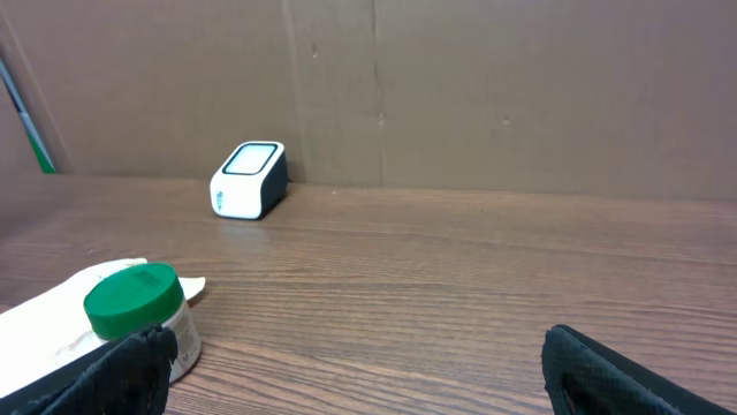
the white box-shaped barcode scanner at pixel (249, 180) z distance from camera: 21.9 inches.
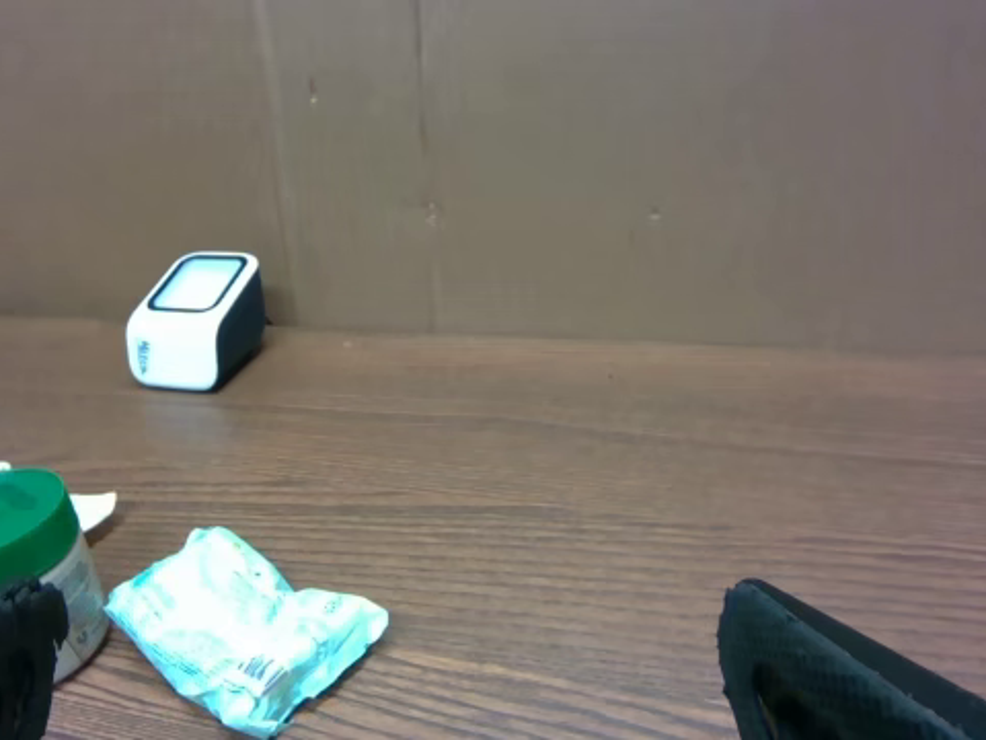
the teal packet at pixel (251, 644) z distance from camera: 11.5 inches.
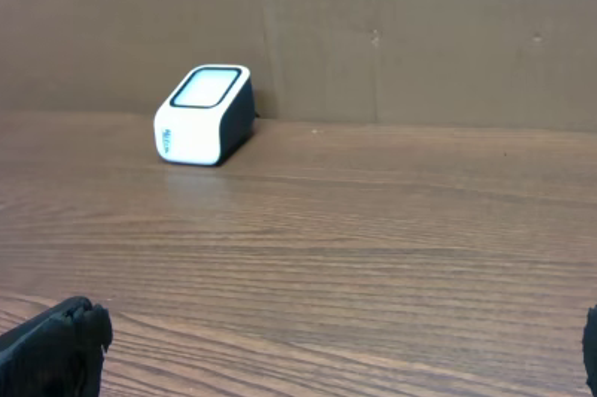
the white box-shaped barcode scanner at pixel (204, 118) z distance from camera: 21.8 inches.
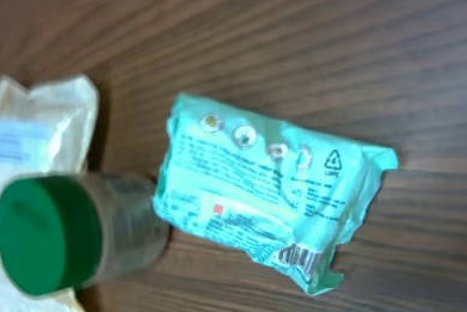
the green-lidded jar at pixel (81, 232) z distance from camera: 7.7 inches.
